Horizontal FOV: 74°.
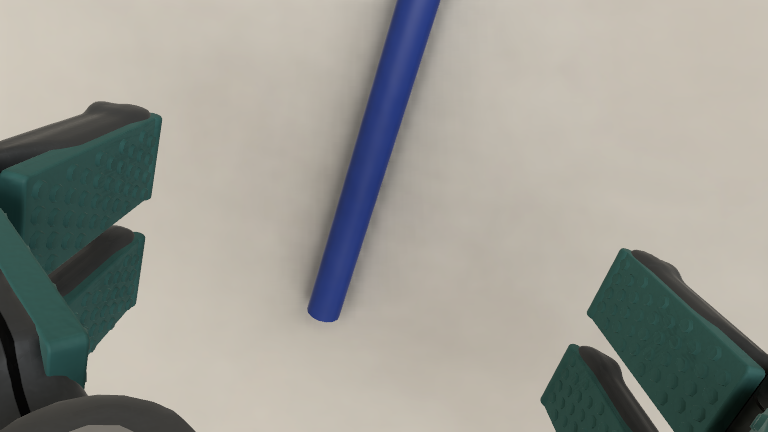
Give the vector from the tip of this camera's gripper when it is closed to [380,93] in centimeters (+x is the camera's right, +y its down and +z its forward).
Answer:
(0.1, -6.3, 7.1)

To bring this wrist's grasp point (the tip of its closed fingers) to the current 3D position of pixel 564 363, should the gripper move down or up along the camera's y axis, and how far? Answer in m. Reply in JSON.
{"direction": "down", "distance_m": 0.025}

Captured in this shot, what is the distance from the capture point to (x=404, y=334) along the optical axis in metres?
0.260

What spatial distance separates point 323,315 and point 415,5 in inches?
5.47

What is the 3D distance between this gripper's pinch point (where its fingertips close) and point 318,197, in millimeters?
108

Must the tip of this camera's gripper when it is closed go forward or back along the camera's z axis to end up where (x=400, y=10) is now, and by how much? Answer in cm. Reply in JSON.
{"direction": "forward", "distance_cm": 6.1}

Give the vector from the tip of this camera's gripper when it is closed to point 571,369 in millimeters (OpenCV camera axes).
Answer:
(52, 26, 5)

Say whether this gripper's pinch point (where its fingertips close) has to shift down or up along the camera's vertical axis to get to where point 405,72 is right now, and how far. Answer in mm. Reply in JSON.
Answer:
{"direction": "up", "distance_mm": 70}

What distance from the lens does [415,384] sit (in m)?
0.272

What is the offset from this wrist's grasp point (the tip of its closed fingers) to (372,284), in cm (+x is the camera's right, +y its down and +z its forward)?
(-0.3, 1.9, 12.0)

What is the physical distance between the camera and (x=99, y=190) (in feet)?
0.304

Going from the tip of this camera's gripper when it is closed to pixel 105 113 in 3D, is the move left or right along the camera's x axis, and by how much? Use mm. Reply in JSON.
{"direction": "left", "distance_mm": 52}

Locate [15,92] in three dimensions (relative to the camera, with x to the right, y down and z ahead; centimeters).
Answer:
(-15.2, -5.1, 21.0)

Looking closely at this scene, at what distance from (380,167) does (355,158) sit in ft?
0.036

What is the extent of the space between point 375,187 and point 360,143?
0.020m

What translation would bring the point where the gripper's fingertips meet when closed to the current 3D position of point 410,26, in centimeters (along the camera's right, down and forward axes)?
(1.2, -8.5, 6.0)

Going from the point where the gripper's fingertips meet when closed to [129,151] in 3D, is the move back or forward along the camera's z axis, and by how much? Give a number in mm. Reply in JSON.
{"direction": "back", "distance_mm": 28}

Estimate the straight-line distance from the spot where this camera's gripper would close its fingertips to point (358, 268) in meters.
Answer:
0.117

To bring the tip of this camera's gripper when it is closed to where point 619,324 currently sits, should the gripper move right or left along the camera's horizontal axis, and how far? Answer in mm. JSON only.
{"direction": "right", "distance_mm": 57}

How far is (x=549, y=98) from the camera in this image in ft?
0.708
